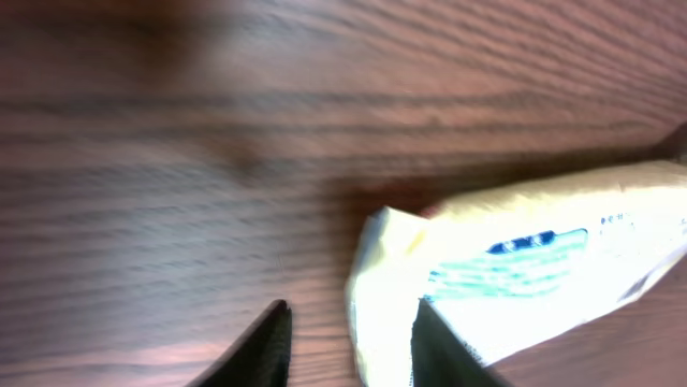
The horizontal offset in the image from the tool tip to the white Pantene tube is 99 mm to the right.
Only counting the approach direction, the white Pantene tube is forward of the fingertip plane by 43 mm.
